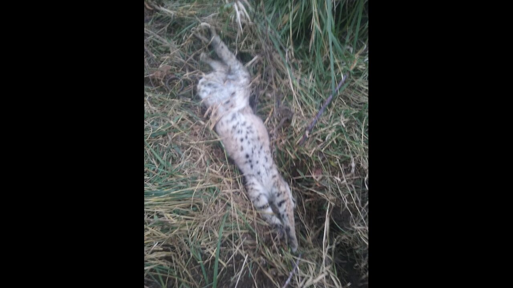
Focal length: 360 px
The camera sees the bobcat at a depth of 4.9 feet.
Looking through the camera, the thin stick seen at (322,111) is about 4.8 feet away.
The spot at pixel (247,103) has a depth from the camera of 4.9 feet.
